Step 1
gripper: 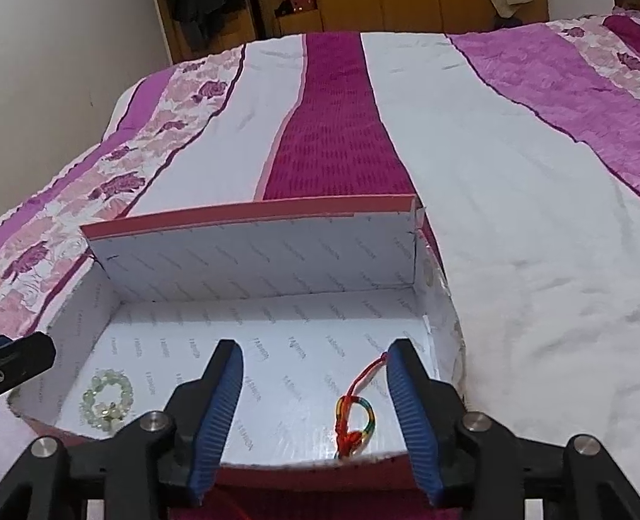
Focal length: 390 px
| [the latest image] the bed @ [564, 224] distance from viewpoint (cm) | 30.9 |
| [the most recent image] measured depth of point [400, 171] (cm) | 46.2 |
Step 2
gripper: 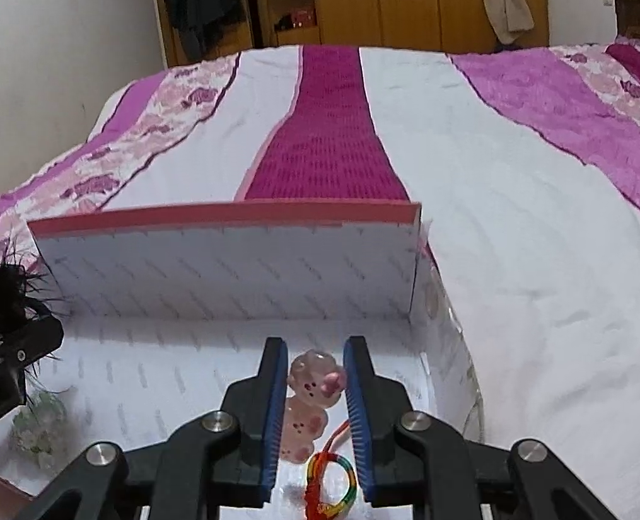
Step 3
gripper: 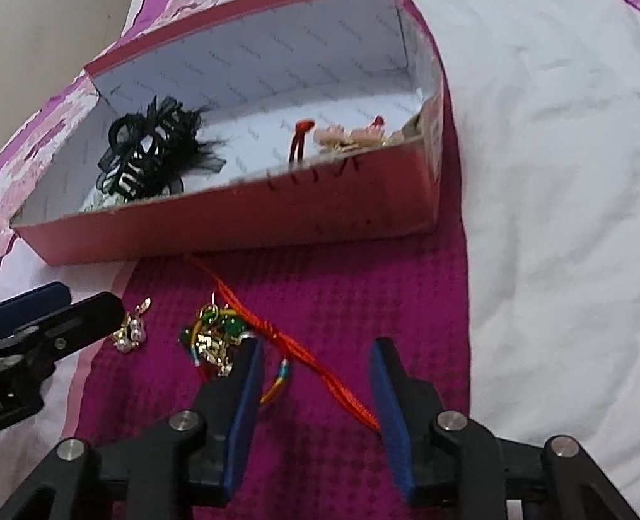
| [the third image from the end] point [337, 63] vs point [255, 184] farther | point [337, 63] |
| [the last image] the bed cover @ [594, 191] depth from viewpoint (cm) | 14.3 |
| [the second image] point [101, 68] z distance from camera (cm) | 201.6 |
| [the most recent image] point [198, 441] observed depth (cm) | 7.3 |
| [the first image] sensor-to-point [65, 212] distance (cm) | 54.5 |
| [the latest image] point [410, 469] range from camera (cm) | 6.8 |
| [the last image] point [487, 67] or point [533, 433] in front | point [533, 433] |
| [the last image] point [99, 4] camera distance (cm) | 167.5 |
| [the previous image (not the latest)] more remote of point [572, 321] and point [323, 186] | point [323, 186] |
